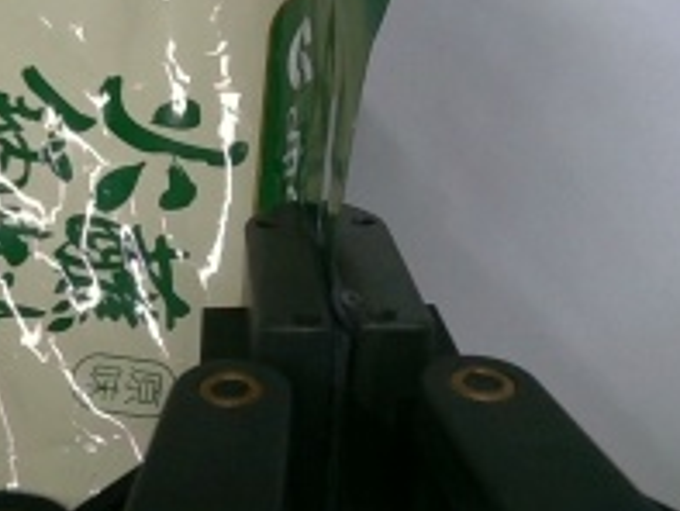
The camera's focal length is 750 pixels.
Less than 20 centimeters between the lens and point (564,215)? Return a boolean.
True
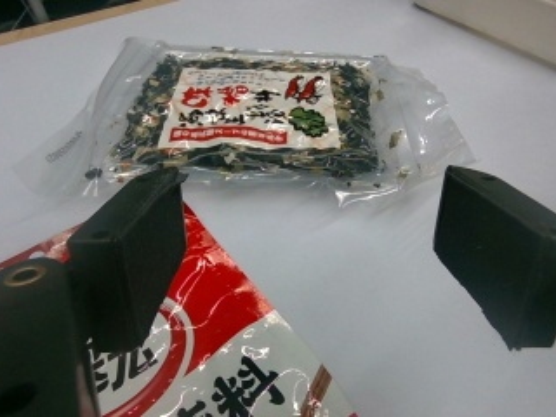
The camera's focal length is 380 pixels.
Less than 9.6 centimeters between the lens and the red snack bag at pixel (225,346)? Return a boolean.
False
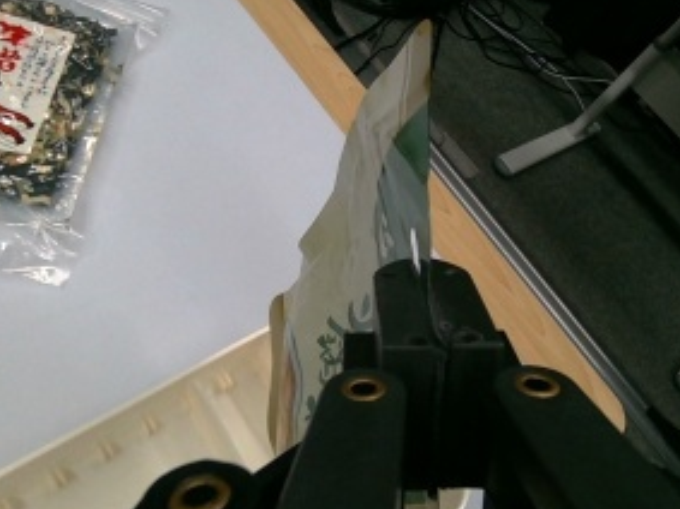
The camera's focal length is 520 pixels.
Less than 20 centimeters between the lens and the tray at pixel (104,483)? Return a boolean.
False
